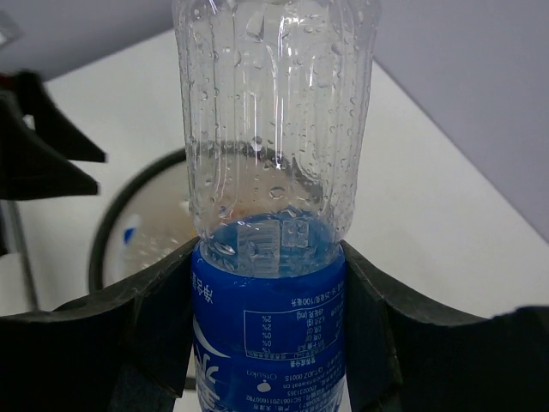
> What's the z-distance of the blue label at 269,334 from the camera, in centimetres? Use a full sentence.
From the lens, the blue label at 269,334 is about 10.3 cm away.
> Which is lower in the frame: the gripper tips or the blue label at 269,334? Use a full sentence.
In the frame, the blue label at 269,334 appears lower than the gripper tips.
